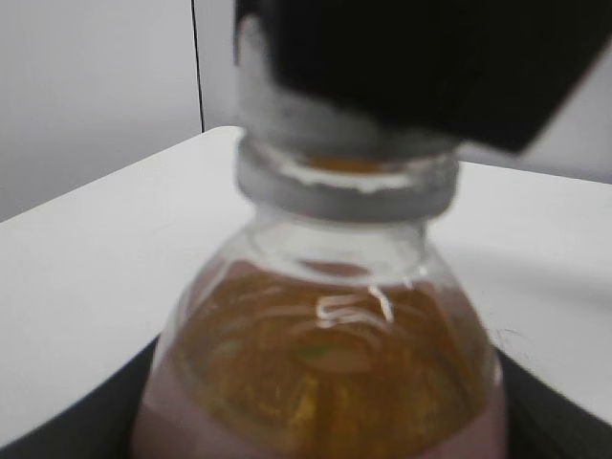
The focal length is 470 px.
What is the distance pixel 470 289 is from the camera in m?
0.37

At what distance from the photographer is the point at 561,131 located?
57.9 centimetres

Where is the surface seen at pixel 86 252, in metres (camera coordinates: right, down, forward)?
(-0.188, 0.033, 0.405)

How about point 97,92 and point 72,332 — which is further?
point 97,92

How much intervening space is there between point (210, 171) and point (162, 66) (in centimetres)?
21.1

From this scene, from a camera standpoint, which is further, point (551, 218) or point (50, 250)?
point (551, 218)

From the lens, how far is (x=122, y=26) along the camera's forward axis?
2.000 ft

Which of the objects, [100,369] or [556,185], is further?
[556,185]

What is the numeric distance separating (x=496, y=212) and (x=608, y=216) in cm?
11.4

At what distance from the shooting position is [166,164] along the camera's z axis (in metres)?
0.59

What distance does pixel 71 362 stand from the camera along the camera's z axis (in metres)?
0.29

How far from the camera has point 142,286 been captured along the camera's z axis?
0.36m

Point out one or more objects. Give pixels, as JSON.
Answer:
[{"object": "bottle", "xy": [325, 383]}]

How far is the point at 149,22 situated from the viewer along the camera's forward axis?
0.64 metres

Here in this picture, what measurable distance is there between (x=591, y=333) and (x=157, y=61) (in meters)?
0.61

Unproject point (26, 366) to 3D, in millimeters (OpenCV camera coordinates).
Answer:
(-170, 93, 288)

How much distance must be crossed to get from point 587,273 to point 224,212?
0.33 meters

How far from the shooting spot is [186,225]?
0.45 m
